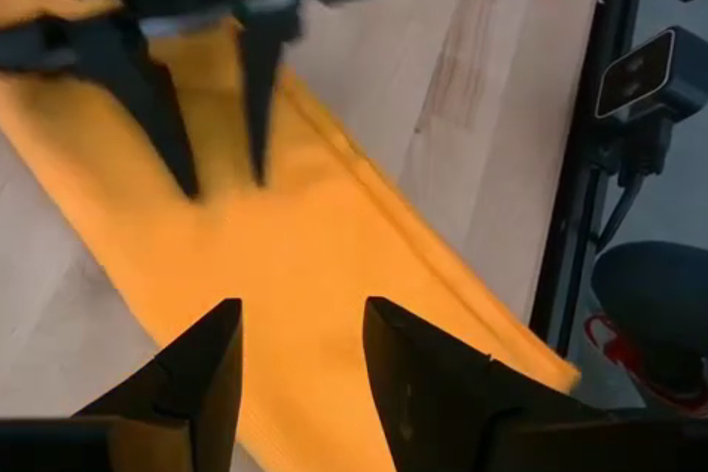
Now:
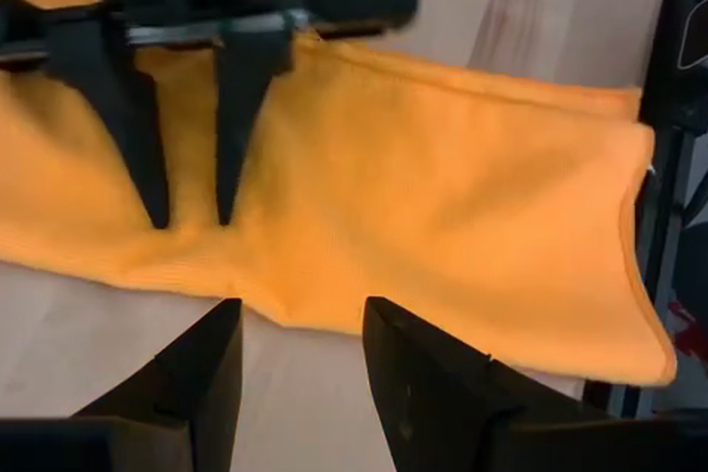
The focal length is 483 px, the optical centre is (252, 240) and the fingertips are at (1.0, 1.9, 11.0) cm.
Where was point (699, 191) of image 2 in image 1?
[610, 222]
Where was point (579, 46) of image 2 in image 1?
[516, 95]
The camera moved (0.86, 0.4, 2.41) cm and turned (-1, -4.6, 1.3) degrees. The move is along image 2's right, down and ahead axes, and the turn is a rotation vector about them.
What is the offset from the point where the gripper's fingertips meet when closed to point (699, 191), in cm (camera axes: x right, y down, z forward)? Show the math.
In image 1: (610, 222)
Lens distortion: small
Corrected for the turn = (610, 222) rotated by (1, 4.6, -1.3) degrees = (674, 203)
Disparity in x = 674 - 699 = -25 px
Pixels from centre = 674 - 252 = 422 px
Depth = (focal length · move right - pixels from centre · move ahead) / disparity = (483 · 0.86 - 422 · 2.41) / (-25) = (415.38 - 1017.02) / (-25) = -601.64 / (-25) = 24.1 cm
Right of the camera ≈ 22.6 cm
Down from the camera ≈ -2.5 cm
From the fingertips = (right, down, depth) - fingertips = (22.6, -2.5, 24.1) - (1.0, 1.9, 11.0) = (21.6, -4.4, 13.1) cm
Would closing now pinch that exact spot? no
